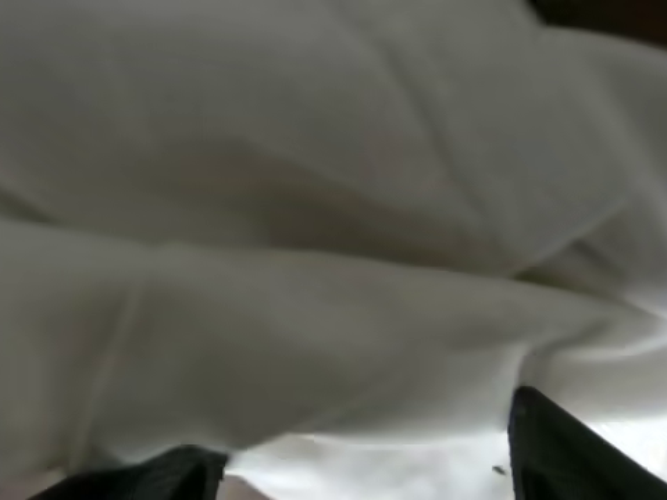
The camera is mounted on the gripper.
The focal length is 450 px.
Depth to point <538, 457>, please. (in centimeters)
The camera is 7.7 centimeters from point <538, 457>.
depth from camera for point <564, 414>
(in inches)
I'd say 3.0 inches.
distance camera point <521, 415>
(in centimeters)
The depth is 8.5 centimeters.
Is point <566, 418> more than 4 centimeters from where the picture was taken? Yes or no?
Yes
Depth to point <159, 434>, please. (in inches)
It's about 2.9 inches away.
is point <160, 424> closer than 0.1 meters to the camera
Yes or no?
Yes
